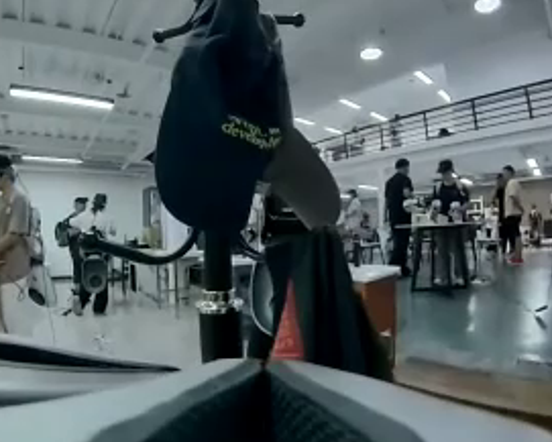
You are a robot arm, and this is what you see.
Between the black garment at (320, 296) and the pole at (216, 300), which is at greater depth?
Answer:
the pole
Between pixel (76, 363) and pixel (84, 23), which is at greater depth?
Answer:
pixel (84, 23)
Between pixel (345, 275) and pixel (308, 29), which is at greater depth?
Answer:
pixel (308, 29)
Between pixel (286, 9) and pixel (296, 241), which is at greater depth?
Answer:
pixel (286, 9)
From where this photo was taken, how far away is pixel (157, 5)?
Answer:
about 206.1 cm
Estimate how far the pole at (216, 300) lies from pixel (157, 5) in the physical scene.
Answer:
about 267.7 cm
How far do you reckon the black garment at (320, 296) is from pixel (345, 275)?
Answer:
about 3.0 cm
